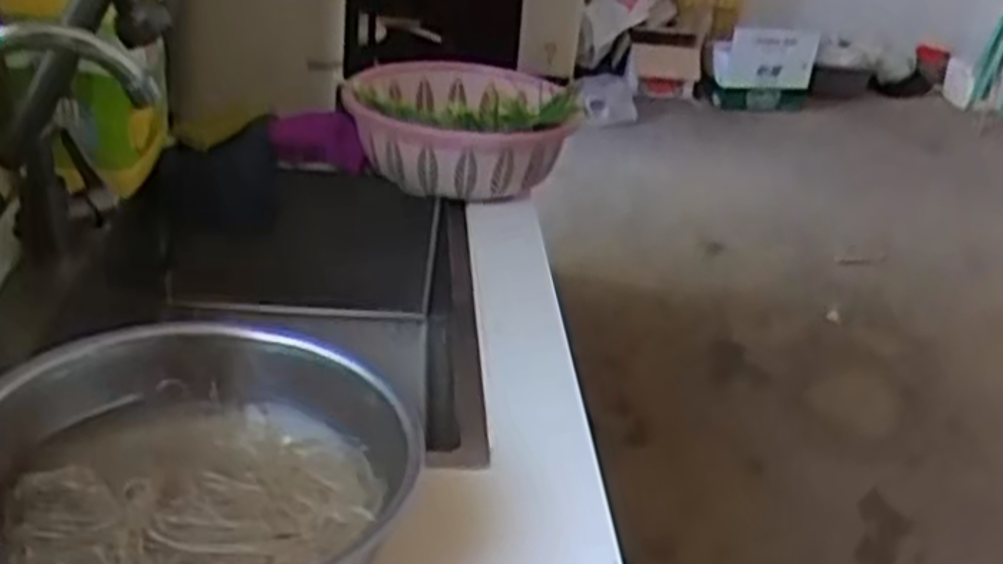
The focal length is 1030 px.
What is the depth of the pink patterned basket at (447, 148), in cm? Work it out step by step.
Opposite edges: (340, 96), (580, 123)
Physical size ~ 28.1 cm
Size in pixels = sqrt((580 - 340)**2 + (123 - 96)**2) = 242 px
Depth = focal length * physical size / size in pixels = 1030 * 28.1 / 242 = 119.6 cm
